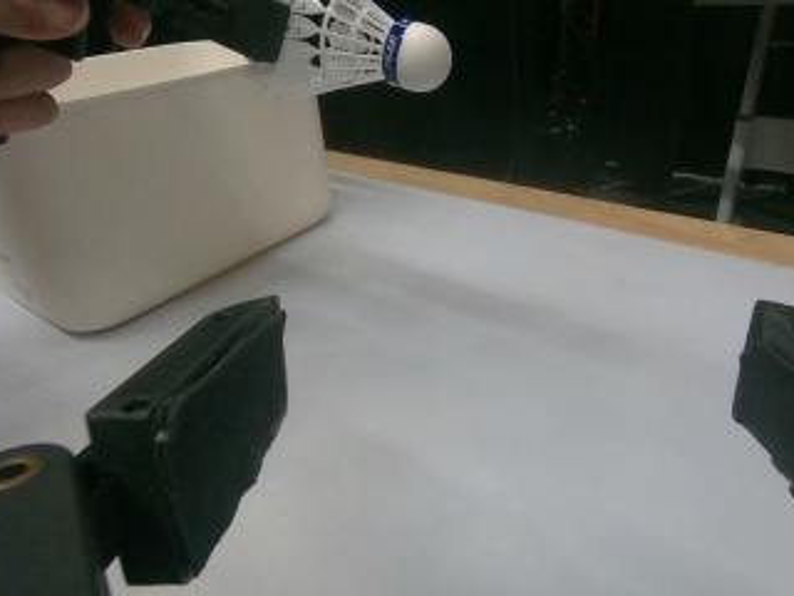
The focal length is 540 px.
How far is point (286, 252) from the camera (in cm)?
45.1
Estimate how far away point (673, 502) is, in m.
0.230
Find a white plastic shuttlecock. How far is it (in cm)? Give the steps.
Pixel: (348, 48)
Endpoints: (284, 47), (447, 47)
Size in pixels = 447 - 284 = 163 px
Actual size ≈ 6.6 cm
Depth = focal length × actual size / size in pixels = 540 × 6.6 / 163 = 21.9 cm
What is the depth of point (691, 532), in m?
0.218
